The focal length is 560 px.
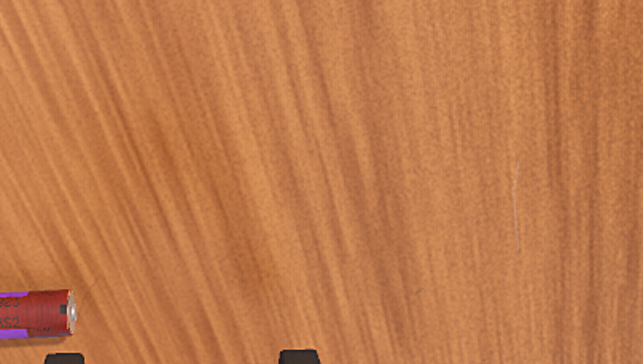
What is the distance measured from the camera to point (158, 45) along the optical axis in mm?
141

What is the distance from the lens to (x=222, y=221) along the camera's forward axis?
0.545ft

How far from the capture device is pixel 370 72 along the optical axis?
0.16 metres

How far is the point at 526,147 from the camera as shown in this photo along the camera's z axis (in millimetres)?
182

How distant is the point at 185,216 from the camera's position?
0.532 feet

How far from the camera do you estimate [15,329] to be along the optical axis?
146 millimetres

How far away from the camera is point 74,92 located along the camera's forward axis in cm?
13.9
